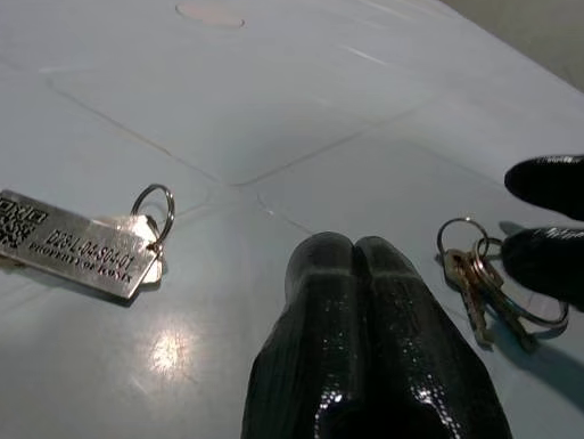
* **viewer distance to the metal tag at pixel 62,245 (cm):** 12.4
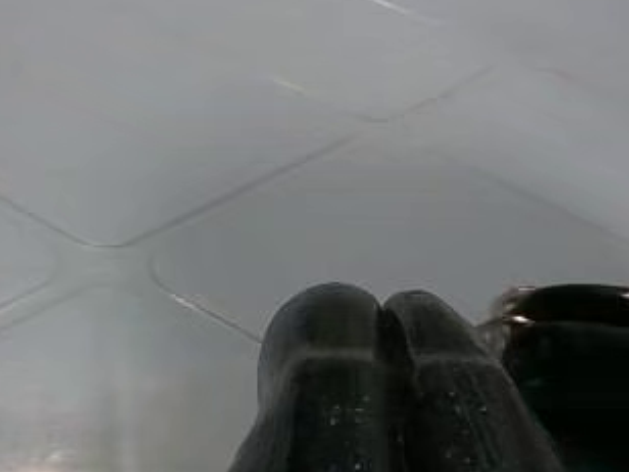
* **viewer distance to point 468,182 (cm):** 23.4
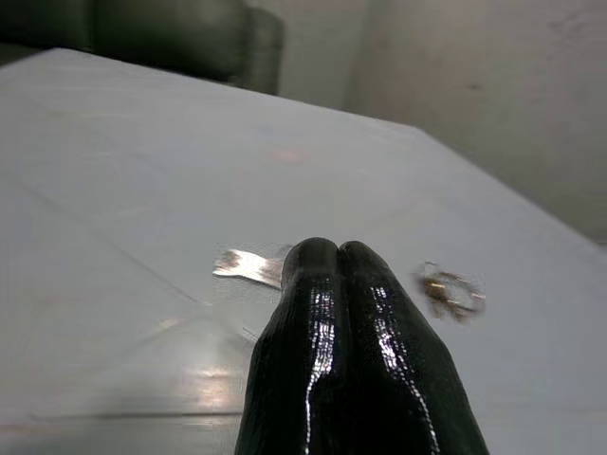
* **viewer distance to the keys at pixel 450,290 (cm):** 29.0
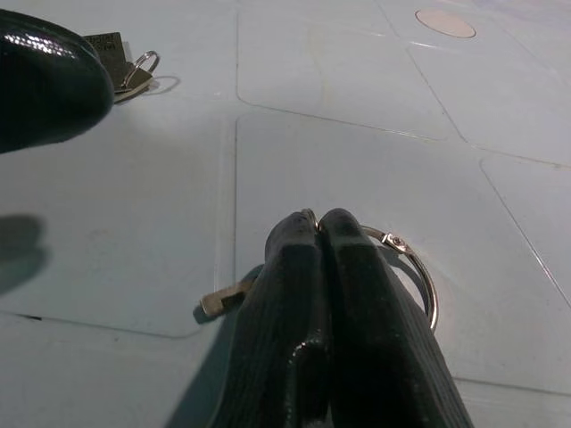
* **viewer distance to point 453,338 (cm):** 10.6
